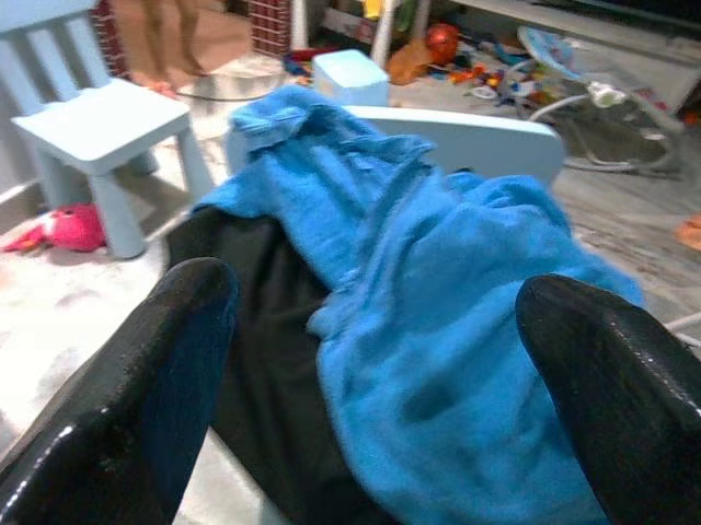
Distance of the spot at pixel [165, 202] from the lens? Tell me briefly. The range from the camera to the spot at pixel [165, 202] is 1210 mm.
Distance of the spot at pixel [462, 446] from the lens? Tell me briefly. The range from the camera to the spot at pixel [462, 446] is 208 mm.
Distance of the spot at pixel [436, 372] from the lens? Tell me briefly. The range from the camera to the spot at pixel [436, 372] is 214 mm.
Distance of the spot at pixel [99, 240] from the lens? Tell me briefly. The range from the camera to the spot at pixel [99, 240] is 1043 mm.
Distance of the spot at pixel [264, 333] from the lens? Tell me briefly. The range from the camera to the spot at pixel [264, 333] is 284 mm.
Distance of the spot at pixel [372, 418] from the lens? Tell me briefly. The range from the camera to the spot at pixel [372, 418] is 222 mm.
